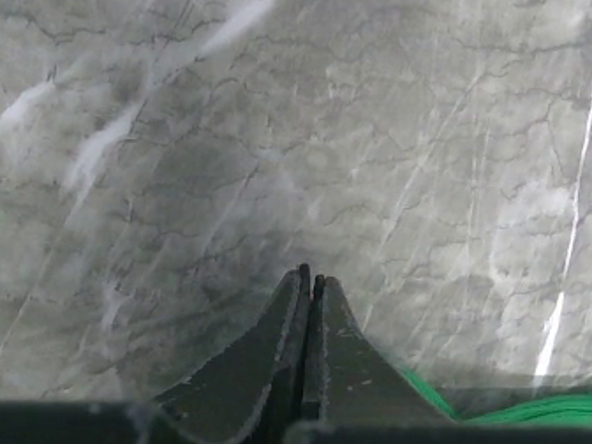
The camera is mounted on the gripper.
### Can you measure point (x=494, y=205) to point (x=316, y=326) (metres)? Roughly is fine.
~0.09 m.

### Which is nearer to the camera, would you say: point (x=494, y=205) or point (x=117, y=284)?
Point (x=117, y=284).

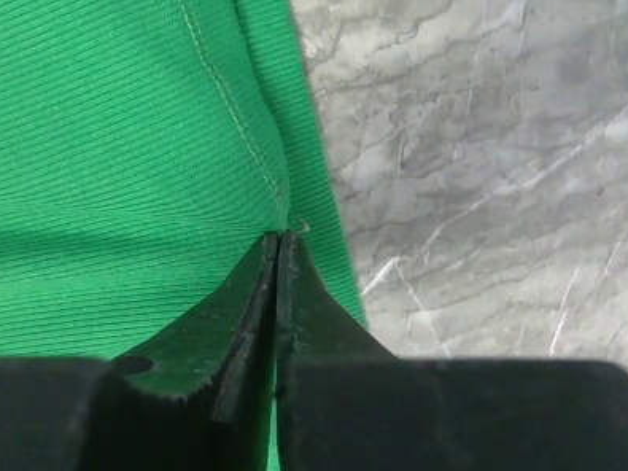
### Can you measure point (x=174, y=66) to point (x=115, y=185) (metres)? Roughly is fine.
~0.04 m.

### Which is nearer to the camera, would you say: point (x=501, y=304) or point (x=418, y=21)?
Point (x=418, y=21).

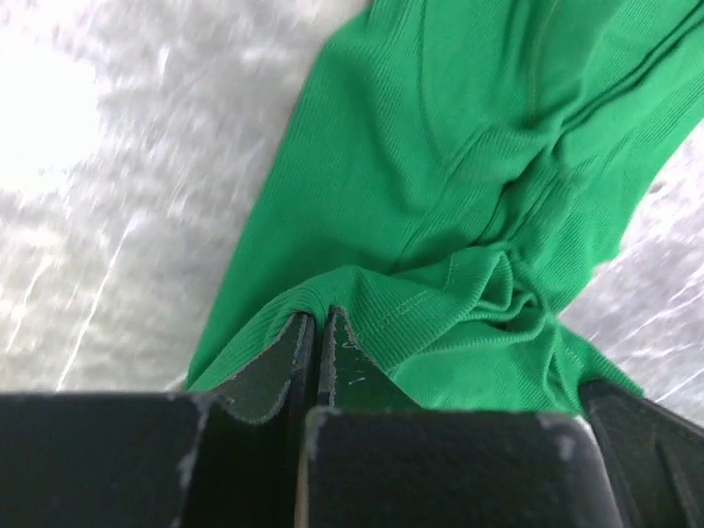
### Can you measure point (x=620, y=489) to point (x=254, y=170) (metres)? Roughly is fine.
~0.20 m.

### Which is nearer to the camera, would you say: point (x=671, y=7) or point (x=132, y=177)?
Point (x=132, y=177).

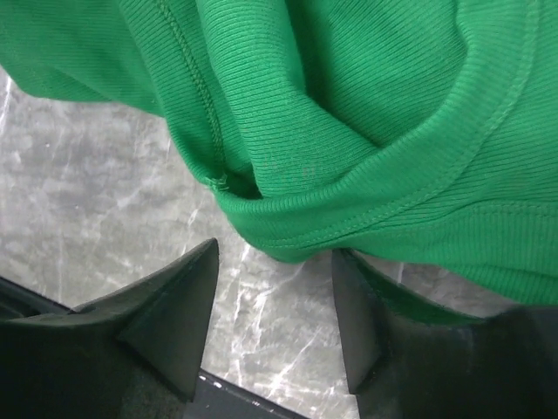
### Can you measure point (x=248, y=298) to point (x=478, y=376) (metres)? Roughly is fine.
~0.16 m.

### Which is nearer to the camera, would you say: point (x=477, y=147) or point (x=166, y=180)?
Point (x=477, y=147).

